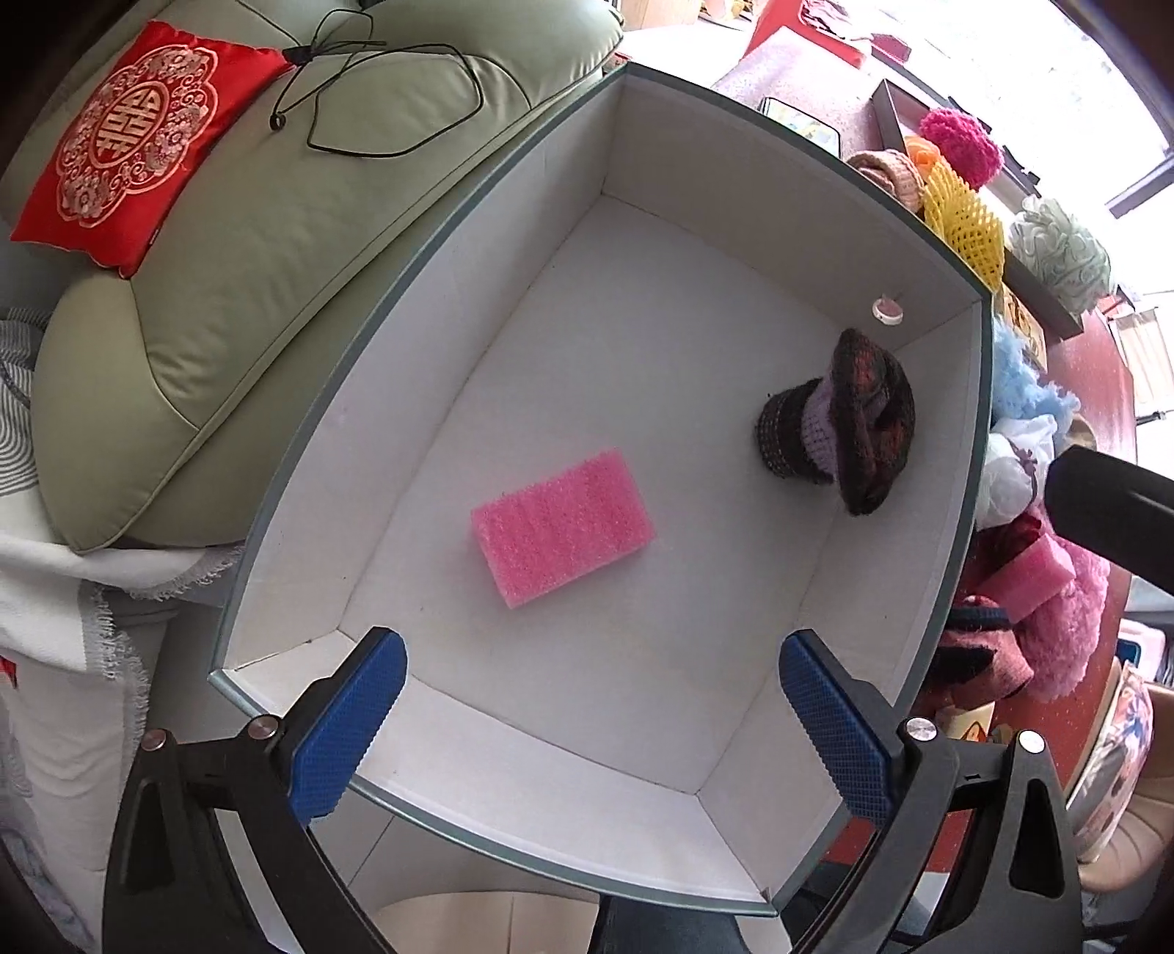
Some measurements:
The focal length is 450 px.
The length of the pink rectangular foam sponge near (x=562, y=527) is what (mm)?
68 mm

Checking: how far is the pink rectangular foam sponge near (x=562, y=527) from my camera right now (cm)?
18.1 cm

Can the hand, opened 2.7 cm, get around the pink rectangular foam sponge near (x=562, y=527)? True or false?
false

